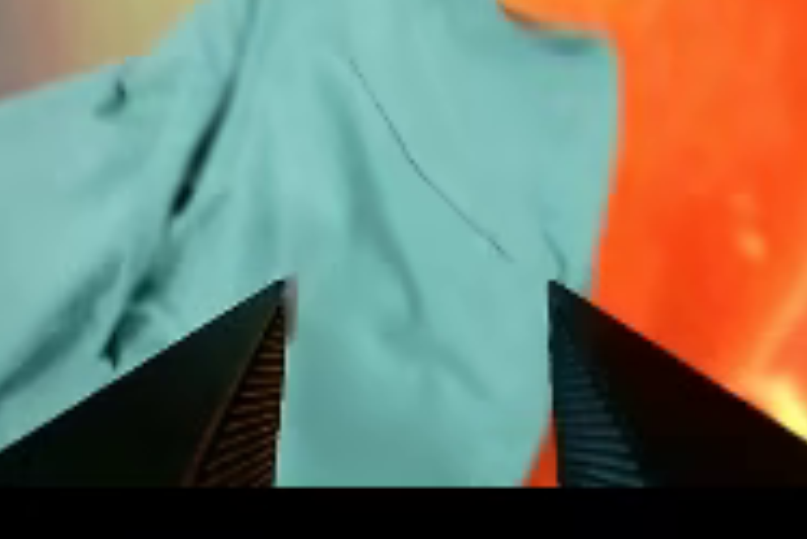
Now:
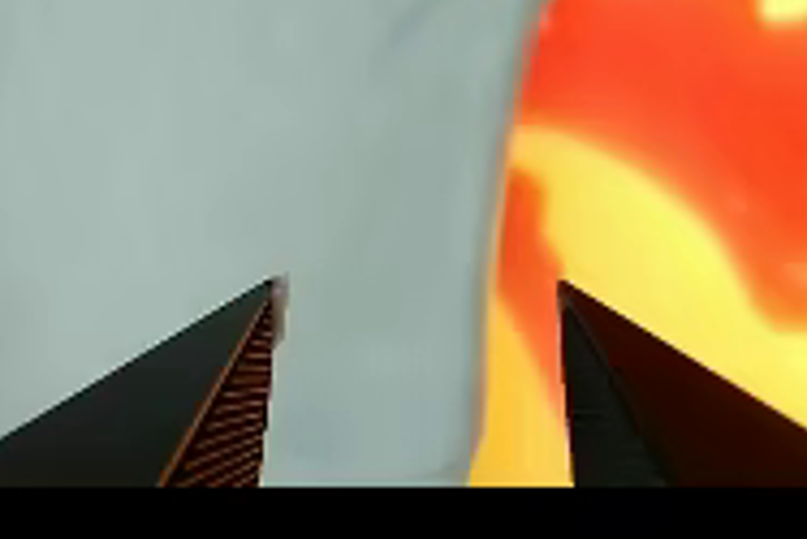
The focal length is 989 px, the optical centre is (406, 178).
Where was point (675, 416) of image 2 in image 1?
on the gripper
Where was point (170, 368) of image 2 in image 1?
on the gripper
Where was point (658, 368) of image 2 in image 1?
on the gripper
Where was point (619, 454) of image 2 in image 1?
on the gripper
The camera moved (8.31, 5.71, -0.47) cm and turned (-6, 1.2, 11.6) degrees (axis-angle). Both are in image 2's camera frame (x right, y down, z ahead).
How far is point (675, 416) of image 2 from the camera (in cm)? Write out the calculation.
Match in image 1: it moves with the camera, so can't triangulate
Depth by eye ≈ 11.9 cm
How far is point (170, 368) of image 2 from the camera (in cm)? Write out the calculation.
Match in image 1: it moves with the camera, so can't triangulate
Depth by eye ≈ 12.7 cm
